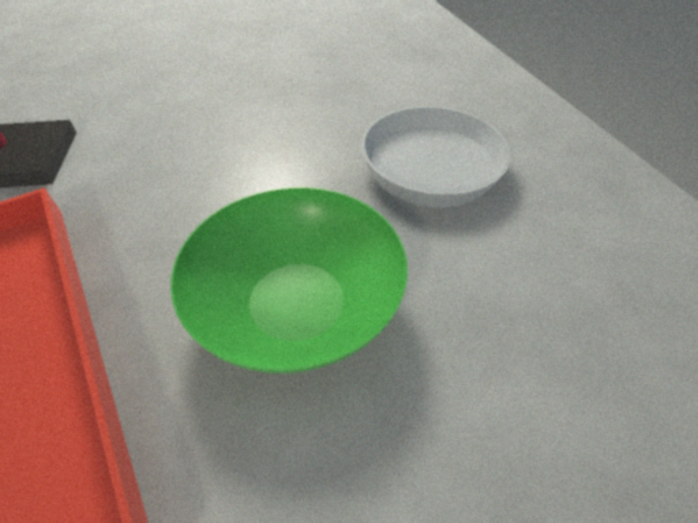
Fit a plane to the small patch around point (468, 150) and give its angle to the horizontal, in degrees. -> 0
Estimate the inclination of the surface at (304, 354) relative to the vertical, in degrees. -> 53
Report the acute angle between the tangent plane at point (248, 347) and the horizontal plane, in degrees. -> 38
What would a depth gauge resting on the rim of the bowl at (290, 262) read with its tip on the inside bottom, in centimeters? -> 3.6
